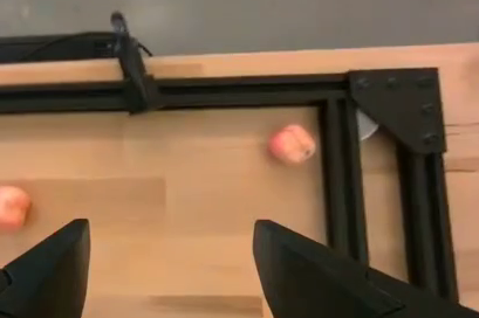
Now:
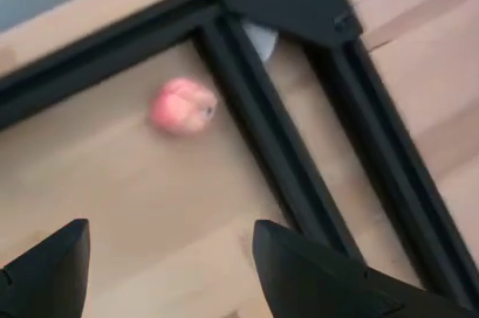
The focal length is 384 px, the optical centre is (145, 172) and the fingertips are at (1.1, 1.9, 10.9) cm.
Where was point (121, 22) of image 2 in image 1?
[276, 77]
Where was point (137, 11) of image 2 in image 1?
[290, 75]
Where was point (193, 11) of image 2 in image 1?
[326, 89]
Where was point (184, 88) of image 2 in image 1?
[297, 131]
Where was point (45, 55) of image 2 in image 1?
[220, 77]
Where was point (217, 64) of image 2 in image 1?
[327, 129]
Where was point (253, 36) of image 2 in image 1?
[360, 121]
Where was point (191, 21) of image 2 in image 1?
[321, 95]
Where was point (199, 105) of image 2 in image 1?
[302, 146]
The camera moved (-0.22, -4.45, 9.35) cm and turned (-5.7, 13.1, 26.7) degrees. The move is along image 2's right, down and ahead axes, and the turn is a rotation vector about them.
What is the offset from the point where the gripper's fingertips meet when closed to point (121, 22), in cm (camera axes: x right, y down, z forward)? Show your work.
Same point in image 1: (276, 77)
Lens distortion: small
Corrected for the turn = (276, 77) rotated by (5.7, -13.1, -26.7) degrees = (125, 11)
Shift in y = 11 - 22 = -11 px
Pixels from centre = 11 - 172 = -161 px
Depth = (focal length * move down - pixels from centre * move ahead) / shift = (384 * (-4.45) - (-161) * 9.35) / (-11) = (-1708.8 - (-1505.35)) / (-11) = -203.45 / (-11) = 18.5 cm
Right of the camera = (x - centre x) * depth / focal length = (121 - 145) * 18.5 / 384 = -1.2 cm
Down from the camera = (y - centre y) * depth / focal length = (22 - 172) * 18.5 / 384 = -7.2 cm
From the fingertips = (right, down, depth) - fingertips = (-1.2, -7.2, 18.5) - (1.1, 1.9, 10.9) = (-2.3, -9.1, 7.6) cm
Between the fingers? no
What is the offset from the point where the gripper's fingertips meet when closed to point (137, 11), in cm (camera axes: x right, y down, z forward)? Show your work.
Same point in image 1: (290, 75)
Lens distortion: small
Corrected for the turn = (290, 75) rotated by (5.7, -13.1, -26.7) degrees = (136, 4)
Shift in y = 4 - 11 = -7 px, too small to triangulate
Estimated depth ~ 18.5 cm
Right of the camera = (x - centre x) * depth / focal length = (137 - 145) * 18.5 / 384 = -0.4 cm
Down from the camera = (y - centre y) * depth / focal length = (11 - 172) * 18.5 / 384 = -7.8 cm
From the fingertips = (right, down, depth) - fingertips = (-0.4, -7.8, 18.5) - (1.1, 1.9, 10.9) = (-1.5, -9.7, 7.6) cm
Between the fingers? no
